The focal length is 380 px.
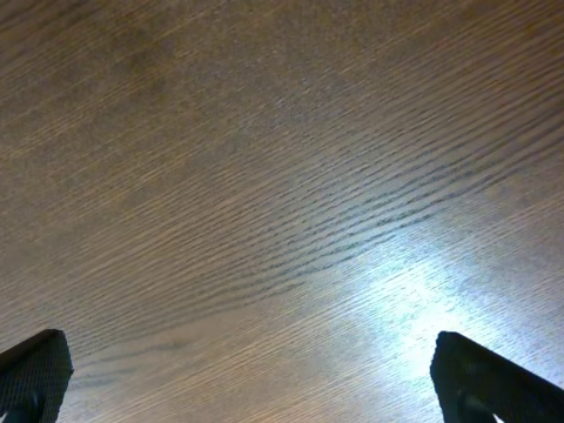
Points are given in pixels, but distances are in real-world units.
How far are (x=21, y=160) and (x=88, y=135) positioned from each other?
3.5 cm

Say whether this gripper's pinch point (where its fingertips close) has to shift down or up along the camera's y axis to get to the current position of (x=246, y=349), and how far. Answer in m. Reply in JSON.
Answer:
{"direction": "down", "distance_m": 0.049}

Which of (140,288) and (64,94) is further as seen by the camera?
(140,288)

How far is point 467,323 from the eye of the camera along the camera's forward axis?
0.817 ft

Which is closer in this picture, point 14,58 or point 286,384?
point 14,58

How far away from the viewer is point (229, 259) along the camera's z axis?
209 millimetres

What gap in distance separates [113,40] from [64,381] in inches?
5.72

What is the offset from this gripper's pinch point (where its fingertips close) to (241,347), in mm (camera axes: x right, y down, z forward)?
(-16, 47, 133)

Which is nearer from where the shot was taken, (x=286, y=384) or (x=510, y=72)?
(x=510, y=72)

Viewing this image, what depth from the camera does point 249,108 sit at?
187 millimetres

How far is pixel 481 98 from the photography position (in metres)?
0.206

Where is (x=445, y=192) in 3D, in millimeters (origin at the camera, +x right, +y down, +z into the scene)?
(90, -11, 219)

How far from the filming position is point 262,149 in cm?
19.4

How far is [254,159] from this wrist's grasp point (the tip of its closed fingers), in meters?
0.118

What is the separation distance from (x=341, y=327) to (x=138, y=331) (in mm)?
120

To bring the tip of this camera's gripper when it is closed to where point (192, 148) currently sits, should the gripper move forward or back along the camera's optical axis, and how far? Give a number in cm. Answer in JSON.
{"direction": "forward", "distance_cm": 9.3}

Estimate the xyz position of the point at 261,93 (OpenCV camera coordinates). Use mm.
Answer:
(-10, -58, 186)

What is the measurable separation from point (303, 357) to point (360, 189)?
0.109 m

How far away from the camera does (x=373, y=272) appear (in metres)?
0.226

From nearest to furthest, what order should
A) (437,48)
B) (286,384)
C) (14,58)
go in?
1. (14,58)
2. (437,48)
3. (286,384)

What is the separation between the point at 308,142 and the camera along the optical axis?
0.197 m

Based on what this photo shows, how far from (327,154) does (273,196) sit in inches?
1.40

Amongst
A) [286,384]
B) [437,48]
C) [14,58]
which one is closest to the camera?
[14,58]

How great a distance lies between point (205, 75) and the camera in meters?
0.179

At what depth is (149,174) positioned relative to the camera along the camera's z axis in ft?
0.616

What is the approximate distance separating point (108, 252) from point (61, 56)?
0.098m

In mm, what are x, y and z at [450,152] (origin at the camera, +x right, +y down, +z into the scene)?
(90, -32, 212)
